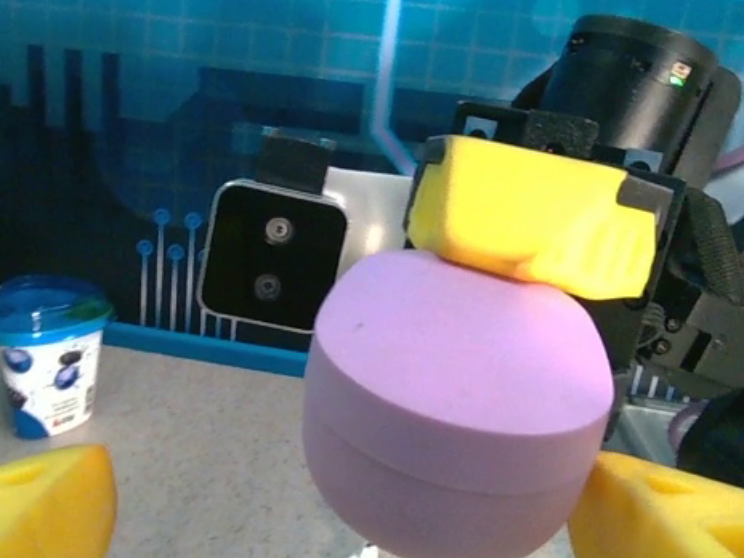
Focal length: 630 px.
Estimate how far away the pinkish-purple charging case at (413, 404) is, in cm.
8.1
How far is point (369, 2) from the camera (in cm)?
60.9
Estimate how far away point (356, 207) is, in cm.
20.2
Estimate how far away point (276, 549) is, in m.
0.41
